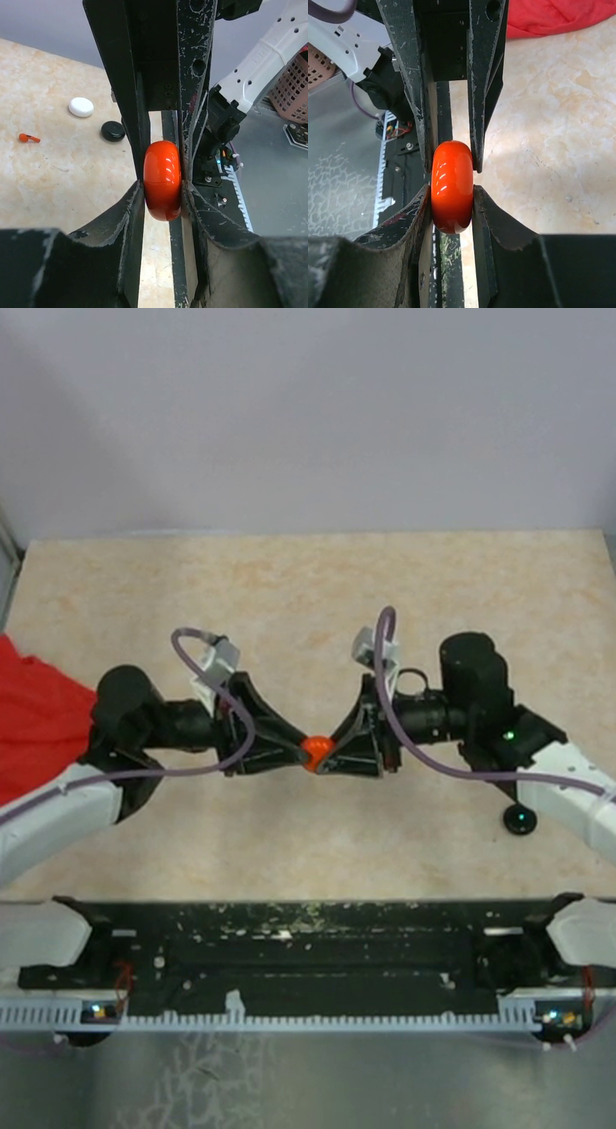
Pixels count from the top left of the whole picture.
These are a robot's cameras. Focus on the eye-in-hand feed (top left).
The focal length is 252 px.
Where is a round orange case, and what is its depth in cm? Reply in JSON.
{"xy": [162, 173], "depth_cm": 13.5}
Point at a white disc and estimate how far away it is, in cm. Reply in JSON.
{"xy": [81, 106], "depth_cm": 50.5}
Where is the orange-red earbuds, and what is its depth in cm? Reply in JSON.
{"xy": [29, 137], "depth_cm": 42.2}
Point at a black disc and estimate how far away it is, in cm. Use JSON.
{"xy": [113, 131], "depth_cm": 49.2}
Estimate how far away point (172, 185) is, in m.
0.14
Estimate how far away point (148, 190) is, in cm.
13.6
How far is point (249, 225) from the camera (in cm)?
47.4
